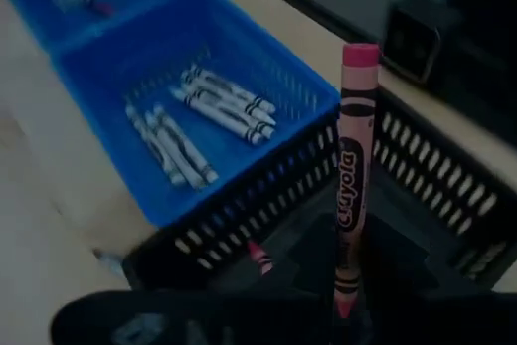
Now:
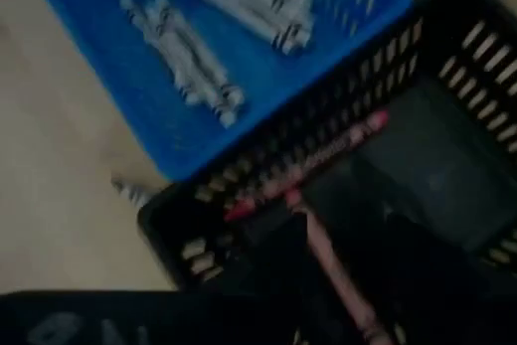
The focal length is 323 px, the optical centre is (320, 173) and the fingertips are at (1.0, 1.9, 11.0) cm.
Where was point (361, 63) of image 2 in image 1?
[308, 141]
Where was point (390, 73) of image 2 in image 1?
[333, 153]
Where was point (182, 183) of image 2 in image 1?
[167, 230]
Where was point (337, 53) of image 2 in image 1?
[288, 132]
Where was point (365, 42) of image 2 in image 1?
[309, 124]
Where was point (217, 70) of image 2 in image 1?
[198, 156]
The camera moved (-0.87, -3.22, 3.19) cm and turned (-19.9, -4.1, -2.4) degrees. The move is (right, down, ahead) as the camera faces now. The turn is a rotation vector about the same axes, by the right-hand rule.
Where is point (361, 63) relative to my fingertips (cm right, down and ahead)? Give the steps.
Match in image 1: (308, 141)
Lens distortion: small
Corrected for the turn = (308, 141) rotated by (19.9, 4.1, 2.4) degrees = (335, 18)
Disparity in y = 18 - 63 = -45 px
Pixels from centre = 18 - 173 = -155 px
Depth = (focal length × move down - pixels from centre × move ahead) / disparity = (323 × (-3.22) - (-155) × 3.19) / (-45) = (-1040.06 - (-494.45)) / (-45) = -545.61 / (-45) = 12.1 cm
Right of the camera = (x - centre x) × depth / focal length = (361 - 320) × 12.1 / 323 = 1.5 cm
Down from the camera = (y - centre y) × depth / focal length = (63 - 173) × 12.1 / 323 = -4.1 cm
Offset = (right, down, depth) - fingertips = (1.5, -4.1, 12.1) - (1.0, 1.9, 11.0) = (0.5, -6.0, 1.1) cm
Between the fingers? no
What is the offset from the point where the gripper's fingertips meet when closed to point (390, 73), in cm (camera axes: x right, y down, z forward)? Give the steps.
Match in image 1: (333, 153)
Lens distortion: small
Corrected for the turn = (333, 153) rotated by (19.9, 4.1, 2.4) degrees = (362, 34)
Disparity in y = 34 - 73 = -39 px
Pixels from centre = 34 - 173 = -139 px
Depth = (focal length × move down - pixels from centre × move ahead) / disparity = (323 × (-3.22) - (-139) × 3.19) / (-39) = (-1040.06 - (-443.41)) / (-39) = -596.65 / (-39) = 15.3 cm
Right of the camera = (x - centre x) × depth / focal length = (390 - 320) × 15.3 / 323 = 3.3 cm
Down from the camera = (y - centre y) × depth / focal length = (73 - 173) × 15.3 / 323 = -4.7 cm
Offset = (right, down, depth) - fingertips = (3.3, -4.7, 15.3) - (1.0, 1.9, 11.0) = (2.3, -6.6, 4.3) cm
Between the fingers? no
